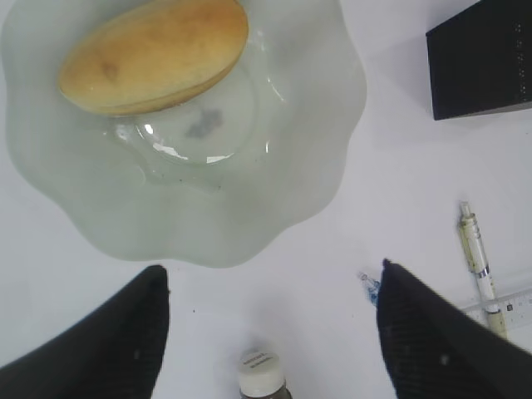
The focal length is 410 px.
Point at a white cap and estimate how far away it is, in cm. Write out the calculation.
Position in the image: (261, 377)
Endpoints: (238, 377), (282, 370)
Span in pixels = √((282 - 238)² + (377 - 370)²) = 45 px
Real span ≈ 3.0 cm
Depth = focal length × real span / span in pixels = 410 × 3.0 / 45 = 27.3 cm
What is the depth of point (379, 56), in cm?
32.5
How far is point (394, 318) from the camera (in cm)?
10.6
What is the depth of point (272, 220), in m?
0.278
